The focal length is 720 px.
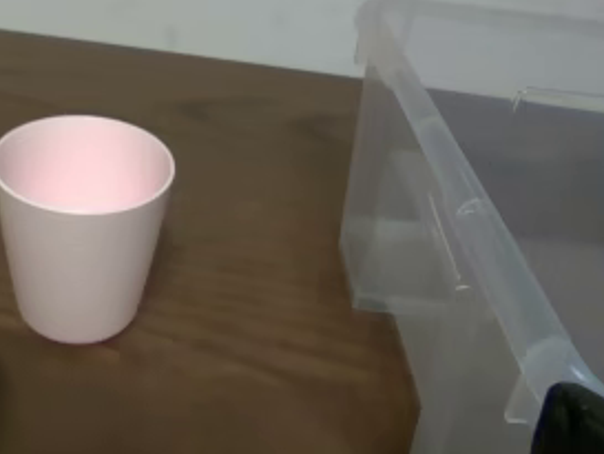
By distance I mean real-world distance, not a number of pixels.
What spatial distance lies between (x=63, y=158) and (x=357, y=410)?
17.4cm

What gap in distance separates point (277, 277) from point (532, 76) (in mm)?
168

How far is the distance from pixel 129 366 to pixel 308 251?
13.4 centimetres

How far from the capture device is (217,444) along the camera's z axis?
11.72 inches

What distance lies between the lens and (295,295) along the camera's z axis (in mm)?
383

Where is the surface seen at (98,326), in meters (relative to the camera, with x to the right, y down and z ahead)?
(-0.092, 0.045, 0.318)

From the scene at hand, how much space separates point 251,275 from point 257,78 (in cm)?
25.1

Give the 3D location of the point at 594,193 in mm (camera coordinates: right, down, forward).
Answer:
(162, -20, 441)

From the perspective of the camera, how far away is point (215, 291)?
1.220 ft

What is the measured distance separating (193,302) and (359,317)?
0.278 feet

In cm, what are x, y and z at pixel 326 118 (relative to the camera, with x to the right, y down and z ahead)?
(1.6, -8.2, 55.1)

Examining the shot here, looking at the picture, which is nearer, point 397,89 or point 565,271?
point 397,89

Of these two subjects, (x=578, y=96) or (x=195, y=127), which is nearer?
(x=578, y=96)

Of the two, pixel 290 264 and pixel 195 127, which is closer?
pixel 290 264

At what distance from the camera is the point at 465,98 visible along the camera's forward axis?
397 millimetres

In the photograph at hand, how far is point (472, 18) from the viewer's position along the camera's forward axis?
370 mm

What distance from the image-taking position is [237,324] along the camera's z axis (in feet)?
1.168

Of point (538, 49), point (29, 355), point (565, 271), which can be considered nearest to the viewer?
point (29, 355)

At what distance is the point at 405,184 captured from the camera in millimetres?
298

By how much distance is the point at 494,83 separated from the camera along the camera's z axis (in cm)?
39.3

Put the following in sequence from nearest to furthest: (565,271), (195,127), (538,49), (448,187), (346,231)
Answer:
(448,187), (538,49), (346,231), (565,271), (195,127)

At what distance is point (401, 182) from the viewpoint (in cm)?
30.4

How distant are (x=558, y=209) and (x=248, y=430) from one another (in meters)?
0.238
